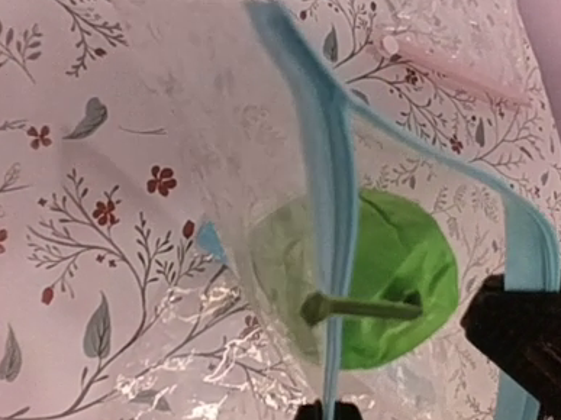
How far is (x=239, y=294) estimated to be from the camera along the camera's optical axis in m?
0.272

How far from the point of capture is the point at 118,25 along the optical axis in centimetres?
25.1

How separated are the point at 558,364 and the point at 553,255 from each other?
3.4cm

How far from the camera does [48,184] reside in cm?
22.1

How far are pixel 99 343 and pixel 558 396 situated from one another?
0.646ft

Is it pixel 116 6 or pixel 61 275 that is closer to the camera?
pixel 61 275

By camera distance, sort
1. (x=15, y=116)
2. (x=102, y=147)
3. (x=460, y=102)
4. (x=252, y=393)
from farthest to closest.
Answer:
(x=460, y=102) > (x=252, y=393) > (x=102, y=147) > (x=15, y=116)

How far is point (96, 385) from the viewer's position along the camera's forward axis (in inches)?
8.60

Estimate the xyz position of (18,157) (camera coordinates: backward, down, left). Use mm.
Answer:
(-213, -23, 125)

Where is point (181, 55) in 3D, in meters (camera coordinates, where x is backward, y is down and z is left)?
(-0.272, -0.088, 0.058)

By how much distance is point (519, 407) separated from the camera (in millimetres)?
125

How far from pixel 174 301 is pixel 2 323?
8.9 centimetres

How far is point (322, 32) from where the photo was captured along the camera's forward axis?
1.122 ft

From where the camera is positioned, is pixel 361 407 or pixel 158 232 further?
pixel 361 407

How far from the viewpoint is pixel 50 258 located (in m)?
0.216

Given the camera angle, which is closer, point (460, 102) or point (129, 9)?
point (129, 9)

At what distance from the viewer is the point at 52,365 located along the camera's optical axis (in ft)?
0.684

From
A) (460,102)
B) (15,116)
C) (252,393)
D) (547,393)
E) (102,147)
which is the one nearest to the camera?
(547,393)

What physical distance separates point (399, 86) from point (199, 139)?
19.1cm

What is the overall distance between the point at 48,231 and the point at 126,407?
93mm

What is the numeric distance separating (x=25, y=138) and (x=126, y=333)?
0.107 metres

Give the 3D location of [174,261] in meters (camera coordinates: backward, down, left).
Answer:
(-0.254, 0.027, 0.055)

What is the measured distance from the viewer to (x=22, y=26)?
0.219 metres
